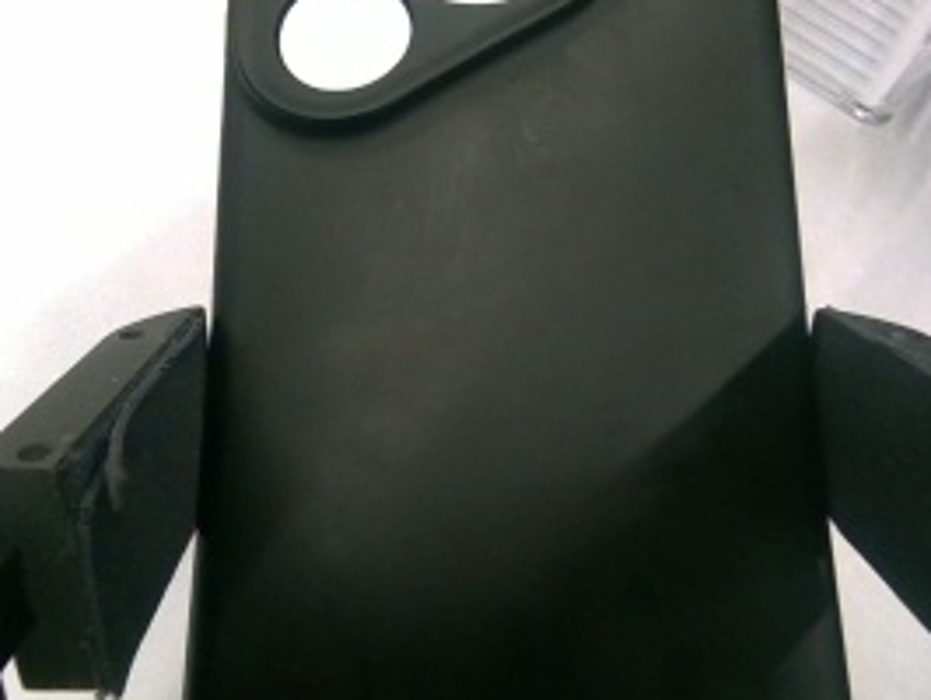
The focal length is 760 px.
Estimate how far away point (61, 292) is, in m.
0.186
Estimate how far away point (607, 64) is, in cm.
9.5
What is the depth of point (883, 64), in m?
0.260
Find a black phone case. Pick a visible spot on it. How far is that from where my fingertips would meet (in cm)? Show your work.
Where the fingertips would meet: at (494, 356), depth ≈ 11.2 cm
Black phone case: at (516, 575), depth ≈ 8.3 cm
Forward = object depth - fingertip depth = 8.3 - 11.2 = -2.9 cm
Right of the fingertips ≈ 0.0 cm
Down from the fingertips ≈ 2.3 cm
Total distance = √(forward² + right² + down²) = √((-2.9)² + 0.0² + 2.3²) = 3.7 cm
